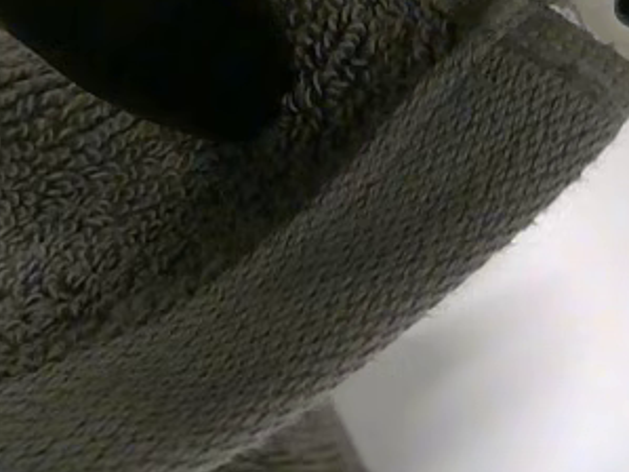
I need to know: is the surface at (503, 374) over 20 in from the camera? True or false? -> False.
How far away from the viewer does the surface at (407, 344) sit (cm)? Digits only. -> 22.4
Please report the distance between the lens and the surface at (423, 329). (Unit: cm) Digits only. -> 23.3
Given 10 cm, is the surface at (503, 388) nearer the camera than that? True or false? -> False.
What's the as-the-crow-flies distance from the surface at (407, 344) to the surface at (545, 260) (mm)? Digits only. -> 103
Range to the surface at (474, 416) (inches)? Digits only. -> 8.7
